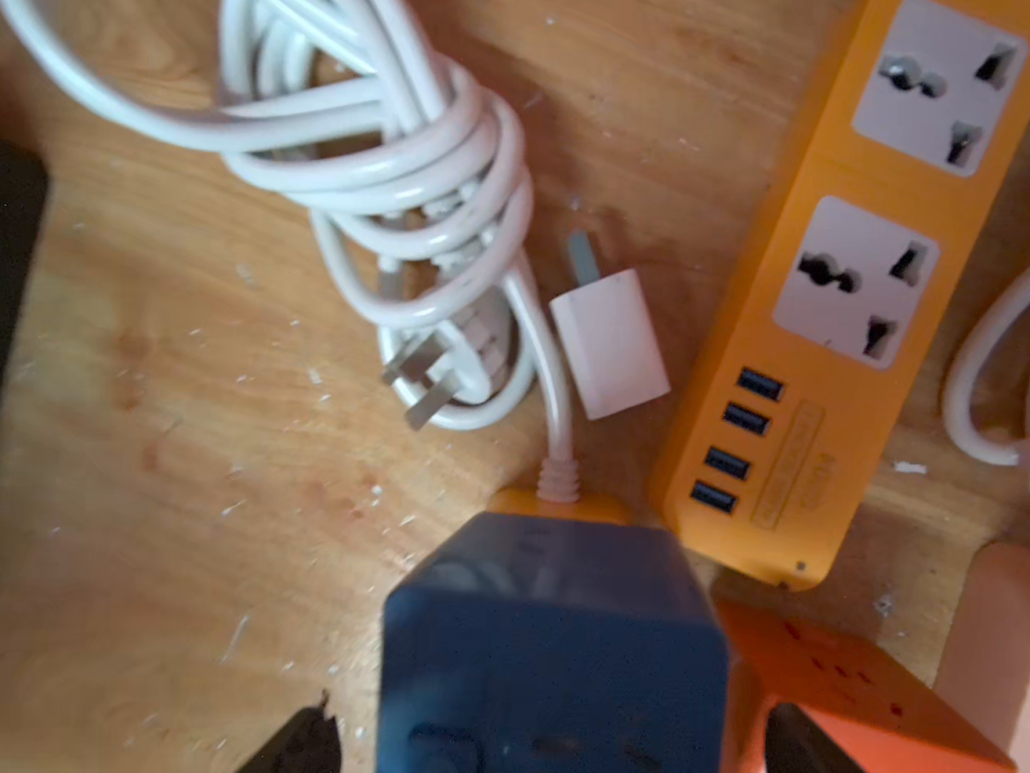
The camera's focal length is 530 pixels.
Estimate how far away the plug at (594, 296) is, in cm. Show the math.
Actual size: about 5.0 cm
Opposite edges: (575, 233), (630, 407)
Apparent size = sqrt((630 - 575)^2 + (407 - 233)^2) = 182 px
Distance from the camera = focal length * actual size / apparent size = 530 * 5.0 / 182 = 14.6 cm
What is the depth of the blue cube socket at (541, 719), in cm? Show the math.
Actual size: about 5.8 cm
Opposite edges: (380, 711), (722, 729)
Apparent size = sqrt((722 - 380)^2 + (729 - 711)^2) = 342 px
Distance from the camera = focal length * actual size / apparent size = 530 * 5.8 / 342 = 9.0 cm
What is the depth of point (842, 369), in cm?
14.2
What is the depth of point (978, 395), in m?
0.17
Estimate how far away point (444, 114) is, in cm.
13.5
